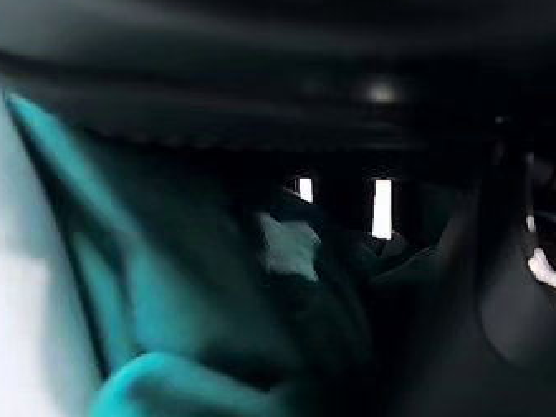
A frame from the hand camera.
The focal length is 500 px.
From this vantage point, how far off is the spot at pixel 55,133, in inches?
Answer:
3.7 in
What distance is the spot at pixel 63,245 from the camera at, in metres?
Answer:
0.092 m
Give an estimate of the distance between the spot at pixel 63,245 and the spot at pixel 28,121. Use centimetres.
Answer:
2.1 cm
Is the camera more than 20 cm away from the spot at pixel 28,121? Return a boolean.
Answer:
False
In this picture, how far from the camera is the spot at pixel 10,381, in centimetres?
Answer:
7.7 cm
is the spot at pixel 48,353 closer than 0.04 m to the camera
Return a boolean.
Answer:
False
